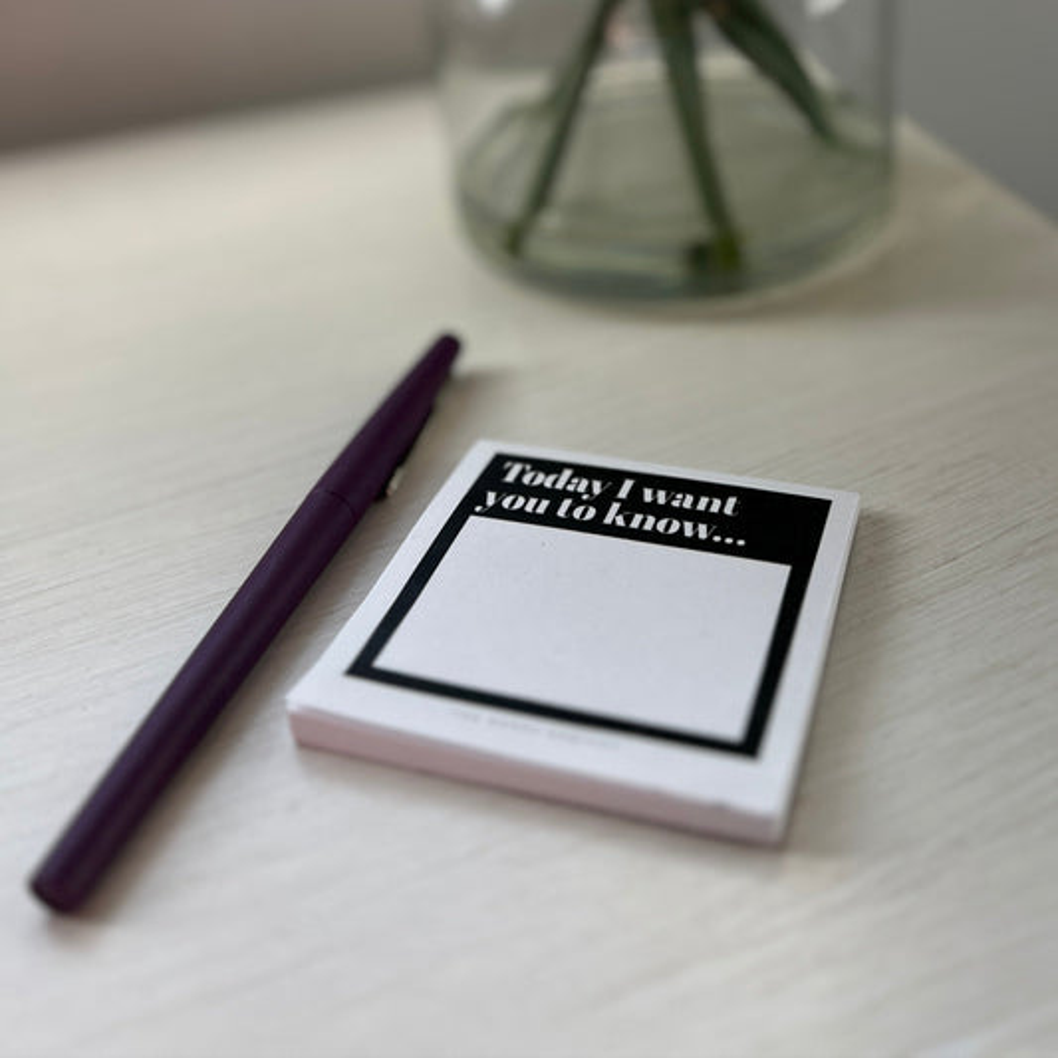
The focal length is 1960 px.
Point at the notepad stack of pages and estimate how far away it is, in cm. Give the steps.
Location: (598, 638)
Opposite edges: (296, 685), (832, 622)
Span in pixels = √((832 − 296)² + (685 − 622)²) = 540 px
Actual span ≈ 8.4 cm
Depth = focal length × actual span / span in pixels = 1960 × 8.4 / 540 = 30.5 cm
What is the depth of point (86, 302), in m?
0.44
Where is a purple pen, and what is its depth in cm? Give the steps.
Location: (241, 634)
Opposite edges: (46, 900), (455, 340)
Span in pixels = √((455 − 46)² + (900 − 340)²) = 693 px
Actual span ≈ 11.0 cm
Depth = focal length × actual span / span in pixels = 1960 × 11.0 / 693 = 31.1 cm
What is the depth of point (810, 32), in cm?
41.7
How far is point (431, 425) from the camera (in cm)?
37.4
